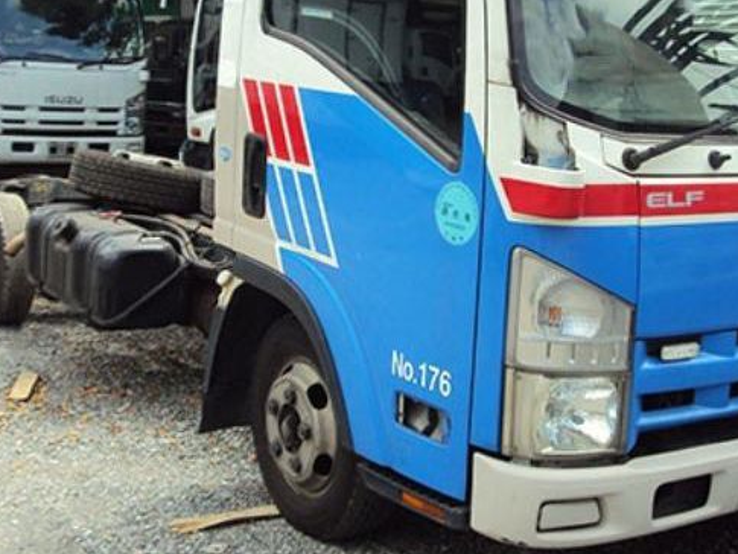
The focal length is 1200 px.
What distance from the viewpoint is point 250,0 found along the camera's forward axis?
168 inches

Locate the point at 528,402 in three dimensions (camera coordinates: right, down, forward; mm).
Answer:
(429, 336, 3224)

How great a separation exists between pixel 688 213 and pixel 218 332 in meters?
1.92

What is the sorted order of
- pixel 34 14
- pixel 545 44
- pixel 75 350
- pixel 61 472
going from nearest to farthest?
pixel 545 44, pixel 61 472, pixel 75 350, pixel 34 14

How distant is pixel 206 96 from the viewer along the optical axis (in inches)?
324

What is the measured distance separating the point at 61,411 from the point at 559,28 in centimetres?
361

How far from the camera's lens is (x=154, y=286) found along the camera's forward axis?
557cm

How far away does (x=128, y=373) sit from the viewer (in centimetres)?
663

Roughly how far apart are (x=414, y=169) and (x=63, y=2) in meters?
9.81

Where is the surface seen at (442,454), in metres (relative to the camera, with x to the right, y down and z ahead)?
(0.21, 0.51, 3.45)

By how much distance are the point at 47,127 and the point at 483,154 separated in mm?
9950

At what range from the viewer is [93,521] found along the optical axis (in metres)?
4.54

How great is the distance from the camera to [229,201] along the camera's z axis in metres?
4.47

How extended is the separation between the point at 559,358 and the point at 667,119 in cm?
73

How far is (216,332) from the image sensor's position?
448 centimetres

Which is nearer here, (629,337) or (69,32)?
(629,337)

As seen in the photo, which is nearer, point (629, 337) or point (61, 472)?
point (629, 337)

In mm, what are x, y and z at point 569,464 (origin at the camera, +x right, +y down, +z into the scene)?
(547, 511, 3276)

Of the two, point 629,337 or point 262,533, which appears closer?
point 629,337

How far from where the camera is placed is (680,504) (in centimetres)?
341

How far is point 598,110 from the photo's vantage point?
126 inches

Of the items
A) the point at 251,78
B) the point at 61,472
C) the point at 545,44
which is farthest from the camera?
the point at 61,472

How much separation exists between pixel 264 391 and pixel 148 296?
1381 millimetres
